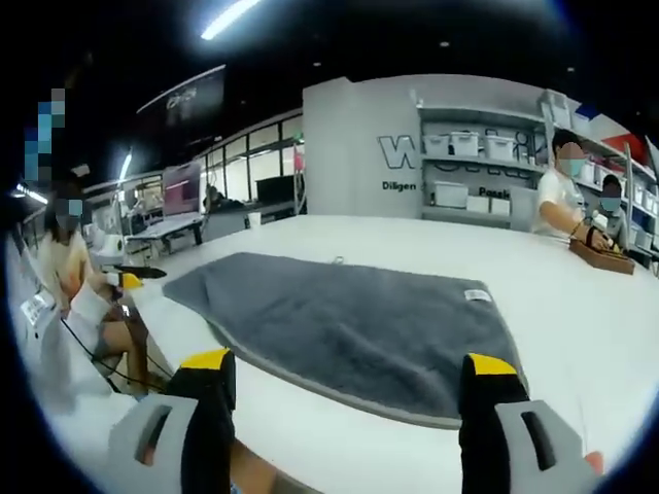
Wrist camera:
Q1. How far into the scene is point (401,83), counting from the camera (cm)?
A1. 223.6 cm

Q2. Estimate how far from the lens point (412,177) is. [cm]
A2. 264.0 cm

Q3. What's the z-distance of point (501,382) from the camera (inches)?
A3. 2.5 in

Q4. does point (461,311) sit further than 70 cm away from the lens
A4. No

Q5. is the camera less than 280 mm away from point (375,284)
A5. No

